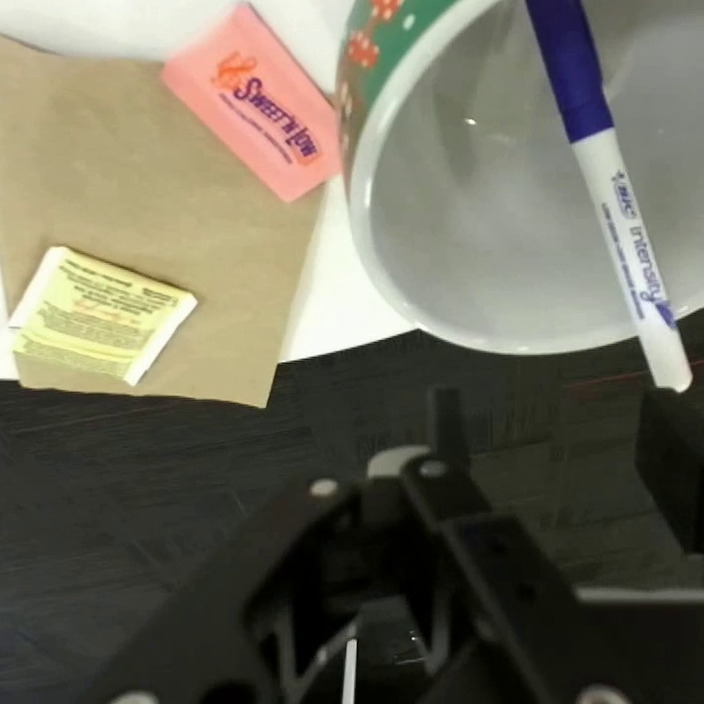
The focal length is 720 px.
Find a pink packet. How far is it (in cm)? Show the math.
Position in the image: (234, 76)
Edge pixels: (202, 39), (322, 181)
Apparent size = sqrt((322 - 202)^2 + (181 - 39)^2) = 186 px
Physical size ≈ 5.9 cm
Distance = focal length * physical size / apparent size = 720 * 5.9 / 186 = 22.8 cm
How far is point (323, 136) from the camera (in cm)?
24.0
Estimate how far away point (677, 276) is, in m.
0.213
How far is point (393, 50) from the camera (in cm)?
14.3
